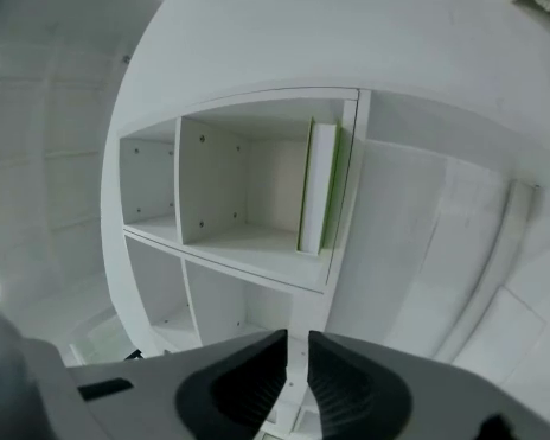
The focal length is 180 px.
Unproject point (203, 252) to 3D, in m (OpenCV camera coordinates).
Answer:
(-0.146, 0.062, 0.350)

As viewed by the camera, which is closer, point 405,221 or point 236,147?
point 405,221

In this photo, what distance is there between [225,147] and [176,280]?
0.602m

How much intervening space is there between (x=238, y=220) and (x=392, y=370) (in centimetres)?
52.9

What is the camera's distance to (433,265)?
36.7 centimetres

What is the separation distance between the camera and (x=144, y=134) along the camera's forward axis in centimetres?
44.0

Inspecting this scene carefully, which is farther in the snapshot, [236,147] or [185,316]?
[185,316]

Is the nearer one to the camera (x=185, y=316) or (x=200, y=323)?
(x=200, y=323)

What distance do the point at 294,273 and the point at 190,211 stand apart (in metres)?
0.262

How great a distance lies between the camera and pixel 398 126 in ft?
0.882

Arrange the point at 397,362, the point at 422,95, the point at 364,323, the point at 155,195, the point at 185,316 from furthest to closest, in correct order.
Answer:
1. the point at 185,316
2. the point at 155,195
3. the point at 364,323
4. the point at 422,95
5. the point at 397,362

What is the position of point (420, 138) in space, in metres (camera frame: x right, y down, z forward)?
(0.289, -0.178, 0.287)

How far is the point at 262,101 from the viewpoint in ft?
0.800

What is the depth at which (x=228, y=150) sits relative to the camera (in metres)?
0.458

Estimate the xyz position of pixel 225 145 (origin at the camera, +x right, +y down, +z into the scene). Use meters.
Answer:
(-0.127, -0.191, 0.447)

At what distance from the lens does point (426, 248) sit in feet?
1.225

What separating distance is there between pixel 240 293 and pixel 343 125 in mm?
612

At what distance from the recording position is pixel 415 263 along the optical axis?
1.279 ft

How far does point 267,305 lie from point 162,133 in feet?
2.124

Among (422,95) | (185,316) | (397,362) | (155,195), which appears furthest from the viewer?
(185,316)

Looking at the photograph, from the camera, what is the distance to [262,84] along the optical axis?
0.237 meters

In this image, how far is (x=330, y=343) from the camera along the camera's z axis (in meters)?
0.080

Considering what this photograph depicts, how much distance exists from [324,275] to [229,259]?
0.576 ft
